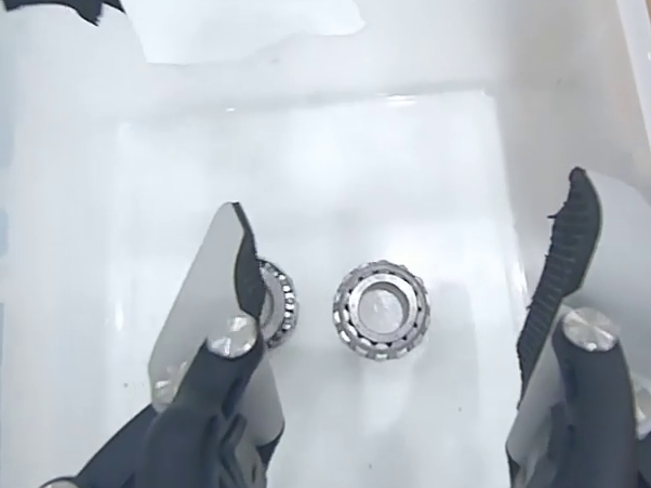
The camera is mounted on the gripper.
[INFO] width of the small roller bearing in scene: 0.04 metres
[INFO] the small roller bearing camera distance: 0.20 metres
